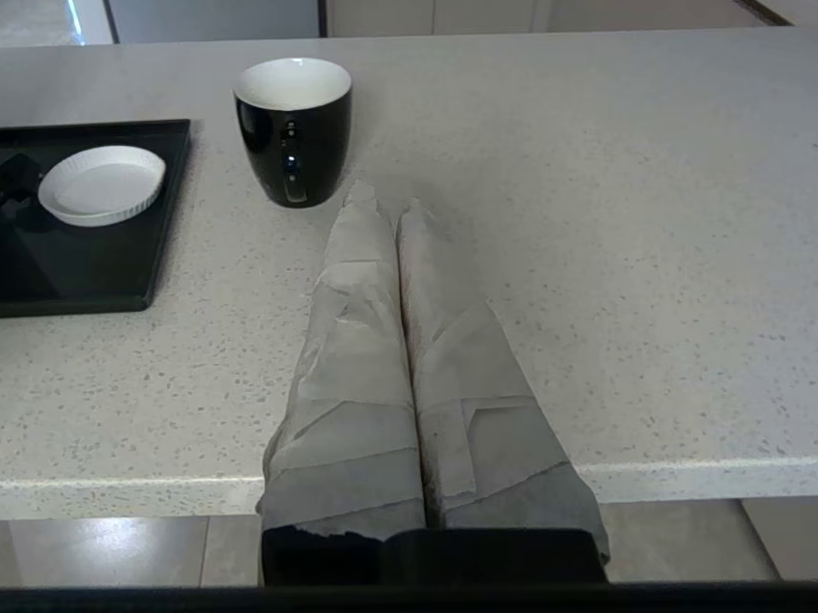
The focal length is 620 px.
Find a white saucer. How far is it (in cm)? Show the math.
Position in the image: (98, 189)
Opposite edges: (39, 186), (159, 186)
Apparent size = 159 - 39 = 120 px
True size ≈ 9.6 cm
Depth = focal length * true size / apparent size = 620 * 9.6 / 120 = 49.6 cm
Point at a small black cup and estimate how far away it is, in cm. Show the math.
Position in the image: (292, 90)
Opposite edges: (292, 58), (292, 207)
Apparent size = 207 - 58 = 149 px
True size ≈ 12.2 cm
Depth = focal length * true size / apparent size = 620 * 12.2 / 149 = 50.8 cm
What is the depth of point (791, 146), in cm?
56.6
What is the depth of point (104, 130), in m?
0.587
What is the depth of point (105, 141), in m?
0.581
